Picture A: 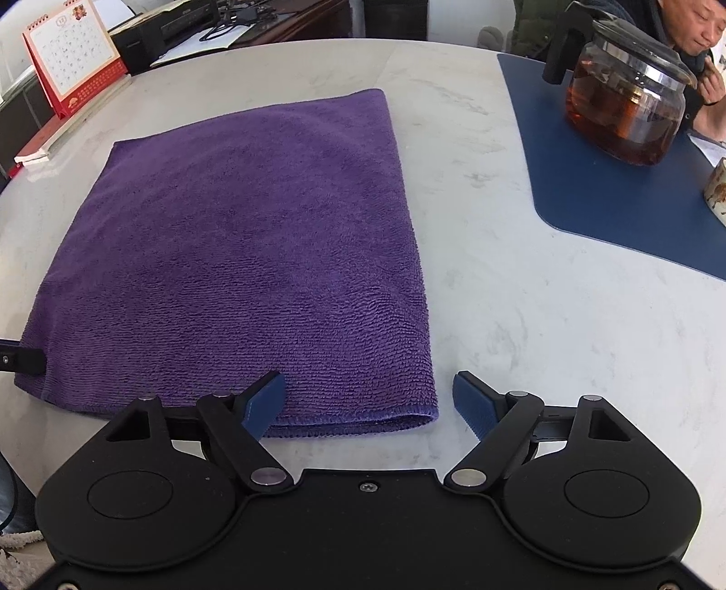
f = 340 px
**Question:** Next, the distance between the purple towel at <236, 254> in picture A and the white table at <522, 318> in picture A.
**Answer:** 7.1 inches

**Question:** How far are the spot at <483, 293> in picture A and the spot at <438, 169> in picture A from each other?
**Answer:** 4.4 inches

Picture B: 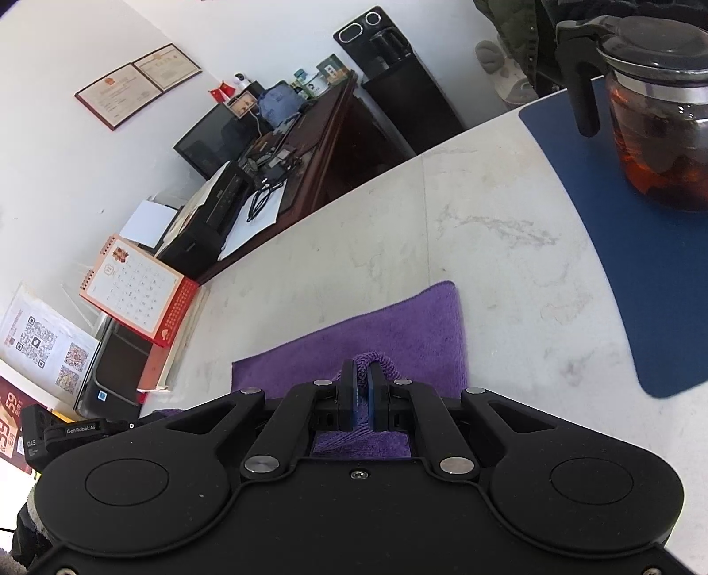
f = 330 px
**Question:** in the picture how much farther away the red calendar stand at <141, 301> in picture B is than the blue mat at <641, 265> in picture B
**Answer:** 17.4 inches

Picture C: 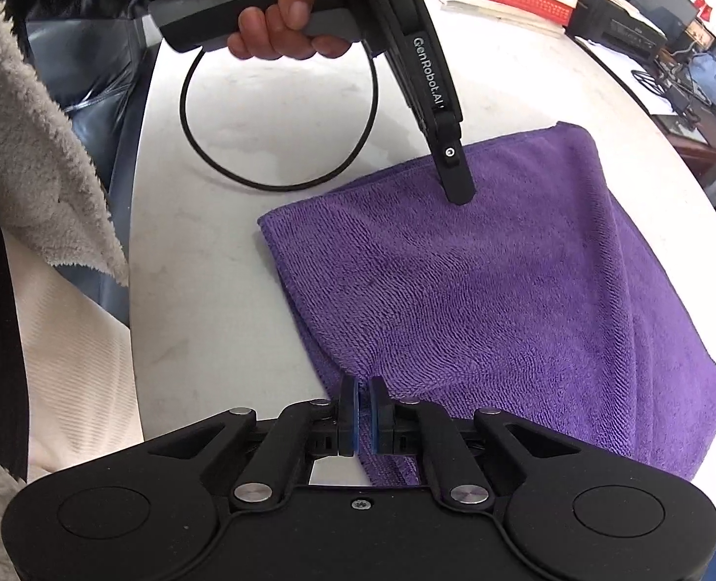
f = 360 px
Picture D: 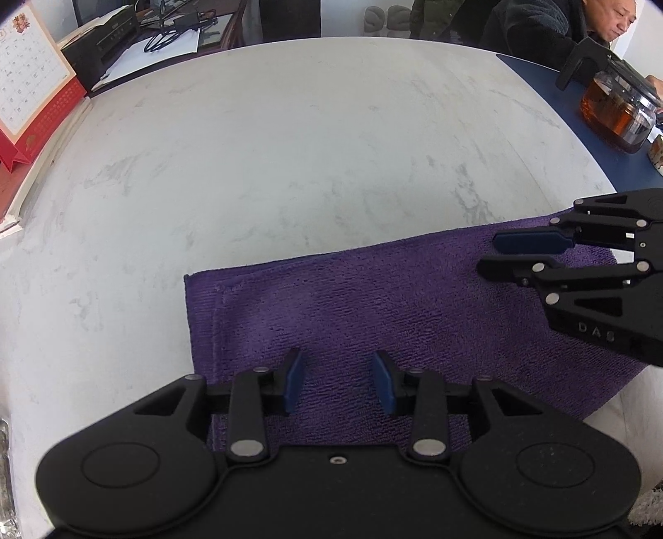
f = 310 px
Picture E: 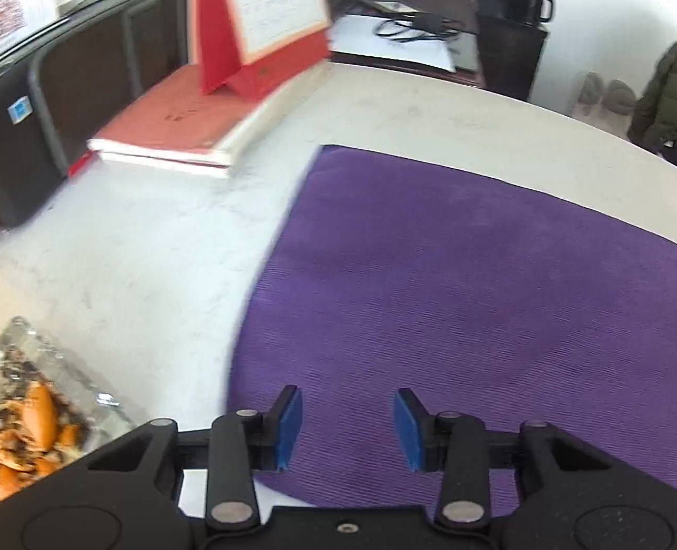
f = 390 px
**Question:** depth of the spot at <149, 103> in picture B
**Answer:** 47.4 inches

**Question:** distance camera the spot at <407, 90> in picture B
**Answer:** 54.4 inches

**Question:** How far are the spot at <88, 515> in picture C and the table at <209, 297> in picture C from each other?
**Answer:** 7.1 inches

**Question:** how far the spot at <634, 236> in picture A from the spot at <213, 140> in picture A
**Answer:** 15.5 inches

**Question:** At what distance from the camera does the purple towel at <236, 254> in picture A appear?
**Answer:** 8.2 inches

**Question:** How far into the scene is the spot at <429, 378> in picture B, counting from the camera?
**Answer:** 9.9 inches

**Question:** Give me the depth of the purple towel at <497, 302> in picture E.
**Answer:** 10.4 inches

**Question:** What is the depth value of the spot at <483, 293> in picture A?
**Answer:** 7.5 inches

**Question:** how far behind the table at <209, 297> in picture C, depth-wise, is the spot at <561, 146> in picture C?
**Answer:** 4.3 inches

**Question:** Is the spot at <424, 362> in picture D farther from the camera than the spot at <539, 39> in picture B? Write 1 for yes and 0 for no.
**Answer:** 0

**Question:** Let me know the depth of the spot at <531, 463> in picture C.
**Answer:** 2.4 inches

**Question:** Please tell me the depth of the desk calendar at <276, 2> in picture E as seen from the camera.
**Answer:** 13.6 inches

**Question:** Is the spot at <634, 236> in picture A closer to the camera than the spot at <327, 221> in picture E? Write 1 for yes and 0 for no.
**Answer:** 1

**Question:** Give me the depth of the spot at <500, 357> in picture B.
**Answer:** 8.9 inches

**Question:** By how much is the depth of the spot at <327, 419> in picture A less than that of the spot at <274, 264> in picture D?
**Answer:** 1.7 inches

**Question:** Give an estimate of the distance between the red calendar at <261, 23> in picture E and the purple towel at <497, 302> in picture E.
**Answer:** 13.7 inches

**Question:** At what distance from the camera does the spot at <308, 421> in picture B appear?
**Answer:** 3.1 inches

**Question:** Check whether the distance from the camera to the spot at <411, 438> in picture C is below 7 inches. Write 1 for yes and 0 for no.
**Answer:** 1

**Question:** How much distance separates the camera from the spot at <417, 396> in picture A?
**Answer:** 6.1 inches

